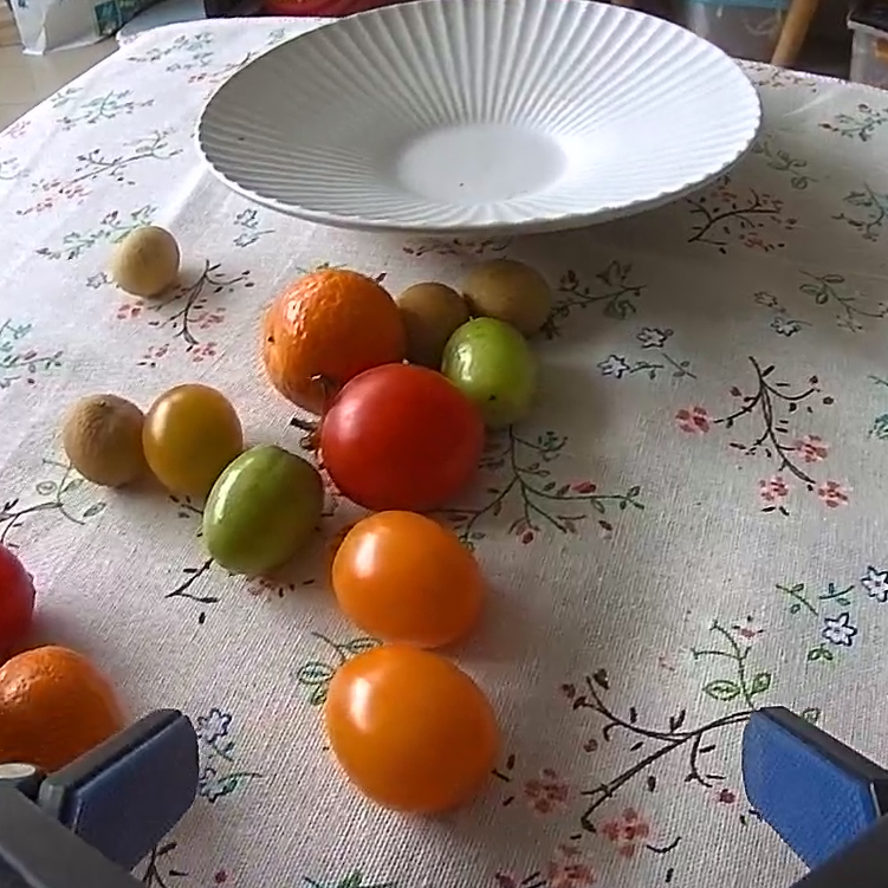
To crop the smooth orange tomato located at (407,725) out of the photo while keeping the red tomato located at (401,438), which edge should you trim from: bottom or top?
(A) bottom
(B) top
A

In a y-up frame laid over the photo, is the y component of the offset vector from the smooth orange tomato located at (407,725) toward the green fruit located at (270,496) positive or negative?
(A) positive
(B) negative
A

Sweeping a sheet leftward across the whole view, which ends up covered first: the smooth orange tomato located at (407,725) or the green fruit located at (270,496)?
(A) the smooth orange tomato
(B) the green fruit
A

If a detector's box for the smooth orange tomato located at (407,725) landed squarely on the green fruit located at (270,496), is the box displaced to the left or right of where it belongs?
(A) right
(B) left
B

